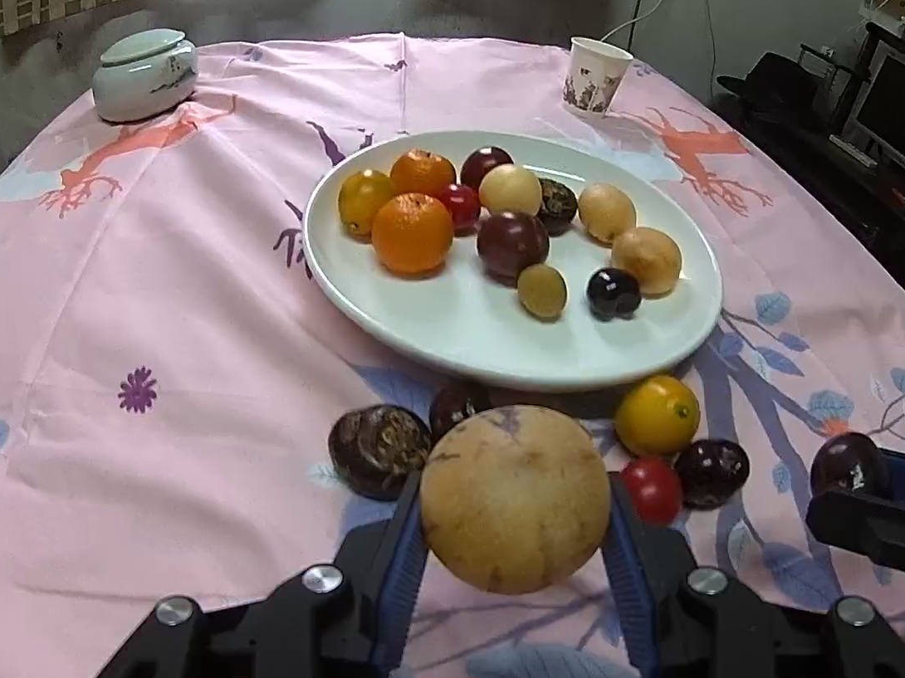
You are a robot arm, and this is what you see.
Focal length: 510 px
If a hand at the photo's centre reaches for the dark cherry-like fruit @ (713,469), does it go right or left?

Right.

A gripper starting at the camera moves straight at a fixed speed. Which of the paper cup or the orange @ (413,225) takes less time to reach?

The orange.

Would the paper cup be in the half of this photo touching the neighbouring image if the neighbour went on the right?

Yes.

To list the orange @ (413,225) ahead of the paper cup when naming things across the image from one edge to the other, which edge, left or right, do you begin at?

Left.

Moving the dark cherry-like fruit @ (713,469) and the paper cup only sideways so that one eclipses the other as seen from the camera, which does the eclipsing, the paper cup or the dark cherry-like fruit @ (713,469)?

The dark cherry-like fruit.

